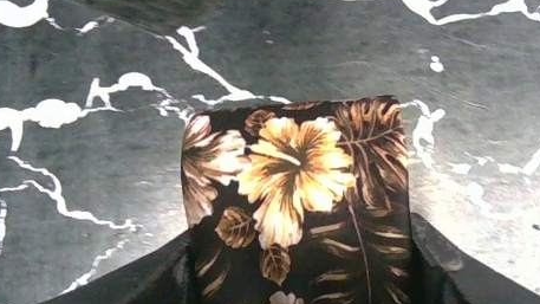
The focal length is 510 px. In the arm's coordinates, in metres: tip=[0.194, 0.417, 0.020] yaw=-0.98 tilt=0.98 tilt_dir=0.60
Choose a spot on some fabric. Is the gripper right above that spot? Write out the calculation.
Fabric: at (297, 204)
Where the gripper would land: (310, 223)
Gap right in the image ≈ 0.000 m
Gap up in the image ≈ 0.005 m
Image right, in the arm's axes = (cos(yaw), sin(yaw)) = (cos(-0.98), sin(-0.98)) = (0.557, -0.830)
Image up, in the arm's axes = (-sin(yaw), cos(yaw)) = (0.830, 0.557)
Move = gap right · image right + gap up · image up = 0.000 · (0.557, -0.830) + 0.005 · (0.830, 0.557) = (0.004, 0.003) m
Target = tip + move = (0.194, 0.417) + (0.004, 0.003) = (0.198, 0.420) m
Length of the move = √(0.004² + 0.003²) = 0.005 m
Lined up (within 0.02 m)? 0.005 < 0.02, so yes
